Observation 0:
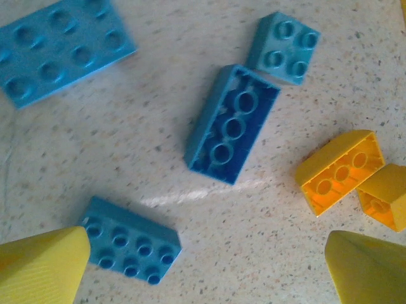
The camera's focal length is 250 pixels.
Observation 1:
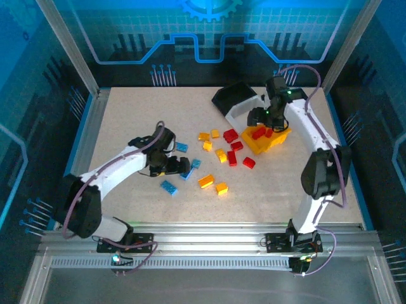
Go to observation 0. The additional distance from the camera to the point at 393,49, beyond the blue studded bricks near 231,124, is 34 mm.
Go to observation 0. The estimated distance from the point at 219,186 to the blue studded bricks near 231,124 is 51 mm.
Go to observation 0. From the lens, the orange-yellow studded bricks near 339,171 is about 174 mm away.
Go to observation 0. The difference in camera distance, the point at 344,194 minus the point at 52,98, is 42 mm.
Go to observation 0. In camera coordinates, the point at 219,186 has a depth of 174 mm.
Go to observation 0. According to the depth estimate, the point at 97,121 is 142 mm from the camera.
